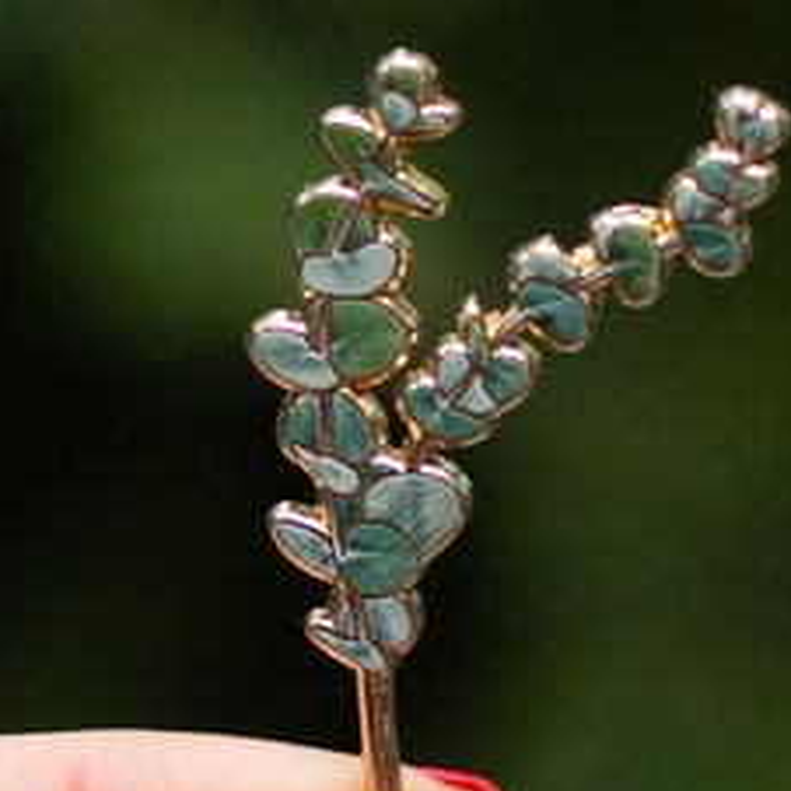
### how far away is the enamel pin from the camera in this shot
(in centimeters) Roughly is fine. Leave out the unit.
26

